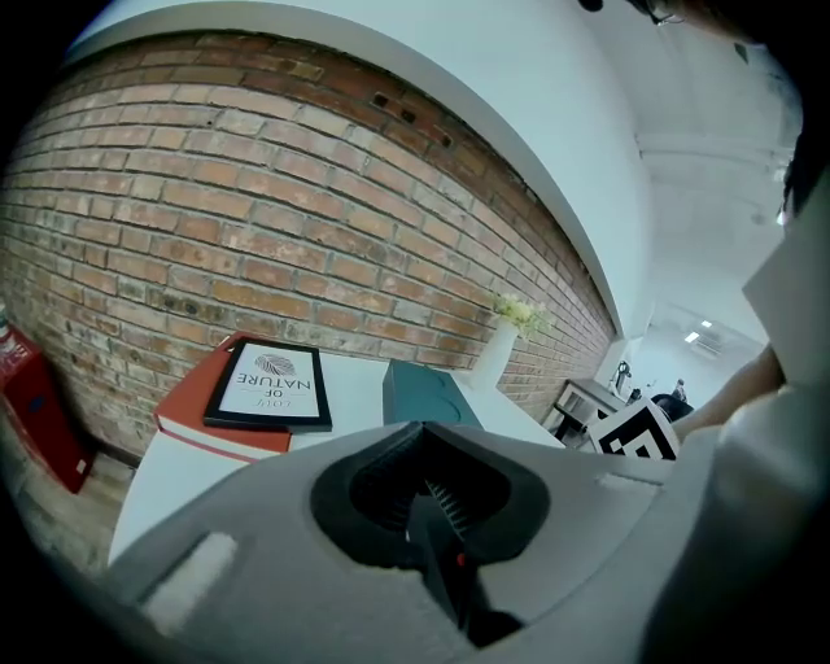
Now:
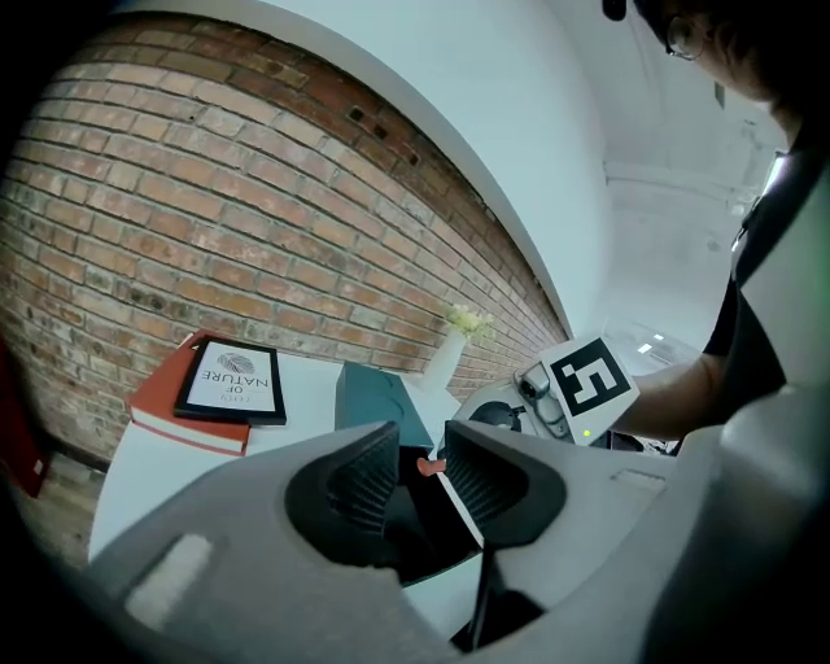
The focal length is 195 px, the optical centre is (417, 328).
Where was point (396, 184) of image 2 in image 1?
[431, 168]
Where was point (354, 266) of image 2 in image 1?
[395, 257]
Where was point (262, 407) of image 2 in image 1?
[304, 413]
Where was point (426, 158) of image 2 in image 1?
[458, 140]
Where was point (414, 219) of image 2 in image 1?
[453, 204]
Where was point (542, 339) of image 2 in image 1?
[590, 330]
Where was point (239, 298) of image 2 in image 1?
[276, 298]
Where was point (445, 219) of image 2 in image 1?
[485, 202]
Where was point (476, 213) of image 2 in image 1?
[517, 194]
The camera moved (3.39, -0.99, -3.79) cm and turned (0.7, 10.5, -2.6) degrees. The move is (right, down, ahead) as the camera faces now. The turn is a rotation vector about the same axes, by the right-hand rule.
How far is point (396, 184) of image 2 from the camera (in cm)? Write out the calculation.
In image 1: (431, 168)
Lens distortion: too large to triangulate
Depth ≈ 45.4 cm
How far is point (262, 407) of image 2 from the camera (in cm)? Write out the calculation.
In image 1: (304, 413)
Lens distortion: too large to triangulate
Depth ≈ 22.5 cm
